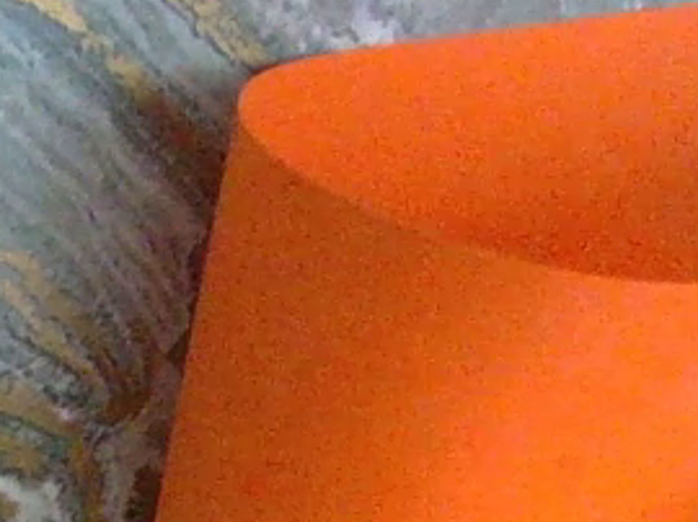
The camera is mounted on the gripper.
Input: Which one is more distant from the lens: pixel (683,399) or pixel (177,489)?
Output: pixel (683,399)
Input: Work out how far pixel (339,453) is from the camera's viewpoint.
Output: ~0.080 m
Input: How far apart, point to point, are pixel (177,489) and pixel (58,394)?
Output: ~0.012 m
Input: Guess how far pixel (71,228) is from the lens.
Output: ~0.062 m
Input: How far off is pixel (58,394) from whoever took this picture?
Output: ~0.064 m
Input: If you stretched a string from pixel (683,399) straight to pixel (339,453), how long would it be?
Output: ~0.061 m
